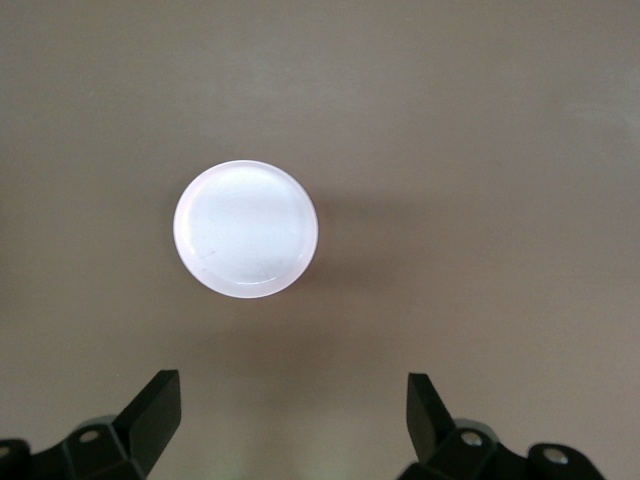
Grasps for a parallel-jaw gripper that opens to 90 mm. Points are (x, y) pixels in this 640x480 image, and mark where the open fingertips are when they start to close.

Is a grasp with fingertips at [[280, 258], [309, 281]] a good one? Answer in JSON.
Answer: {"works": true}

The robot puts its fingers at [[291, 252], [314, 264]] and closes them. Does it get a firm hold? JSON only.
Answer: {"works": true}

